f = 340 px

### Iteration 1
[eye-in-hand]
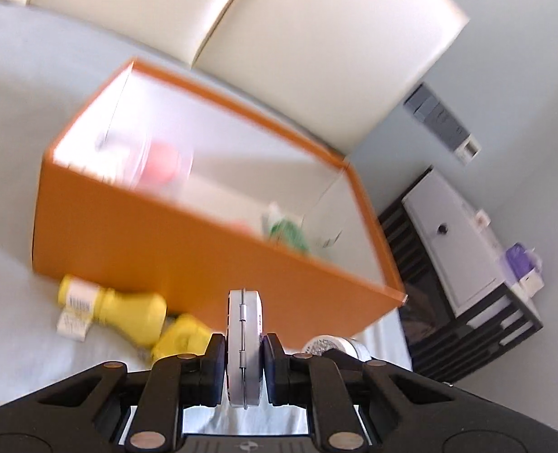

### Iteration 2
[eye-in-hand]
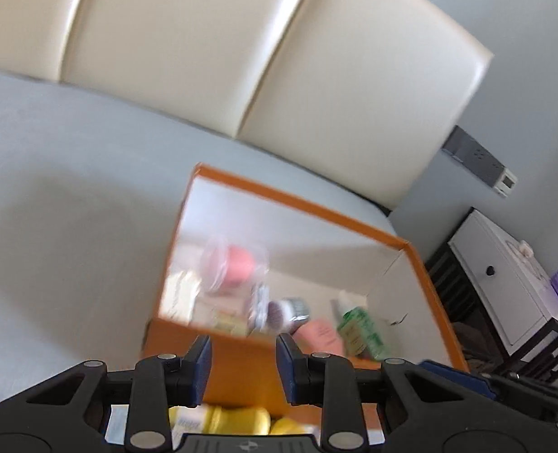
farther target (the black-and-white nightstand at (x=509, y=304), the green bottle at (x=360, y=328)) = black-and-white nightstand
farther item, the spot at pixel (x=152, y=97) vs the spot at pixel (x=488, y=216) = spot at pixel (x=488, y=216)
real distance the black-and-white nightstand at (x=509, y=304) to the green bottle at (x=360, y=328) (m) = 0.61
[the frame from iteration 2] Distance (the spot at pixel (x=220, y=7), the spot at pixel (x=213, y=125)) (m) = 0.28
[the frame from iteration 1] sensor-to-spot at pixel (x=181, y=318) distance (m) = 0.26
